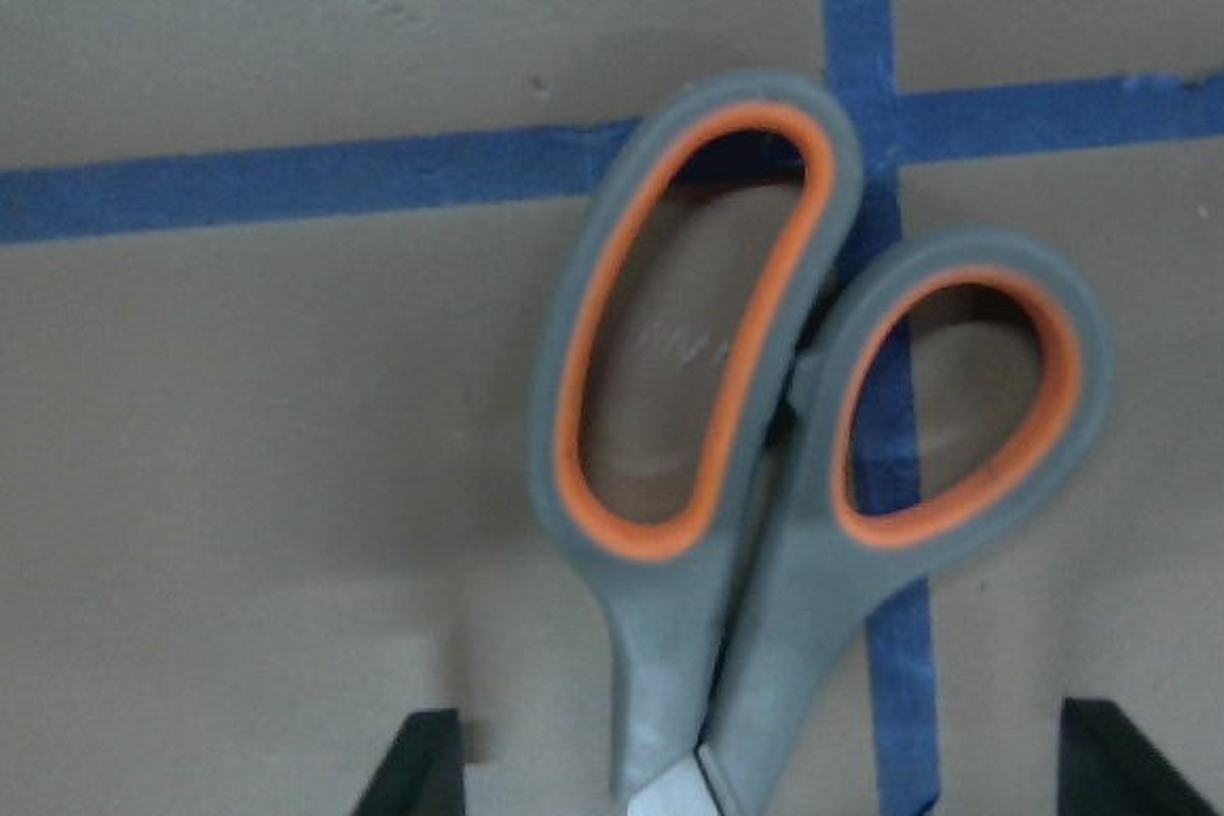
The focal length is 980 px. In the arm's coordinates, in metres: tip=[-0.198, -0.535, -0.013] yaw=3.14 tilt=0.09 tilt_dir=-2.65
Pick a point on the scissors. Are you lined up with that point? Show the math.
Scissors: pixel (715, 681)
Spot straight below the gripper: (753, 728)
Error right in the picture ≈ -0.007 m
Error up in the picture ≈ 0.013 m
Picture right, in the arm's axes = (cos(yaw), sin(yaw)) = (cos(3.14), sin(3.14)) = (-1.000, 0.002)
Picture up, in the arm's axes = (-sin(yaw), cos(yaw)) = (-0.002, -1.000)
Move = error right × picture right + error up × picture up = -0.007 × (-1.000, 0.002) + 0.013 × (-0.002, -1.000) = (0.007, -0.013) m
Target = tip + move = (-0.198, -0.535) + (0.007, -0.013) = (-0.191, -0.548) m
Distance to move = √(0.007² + (-0.013)²) = 0.015 m
Lined up (within 0.02 m)? 0.015 < 0.02, so yes
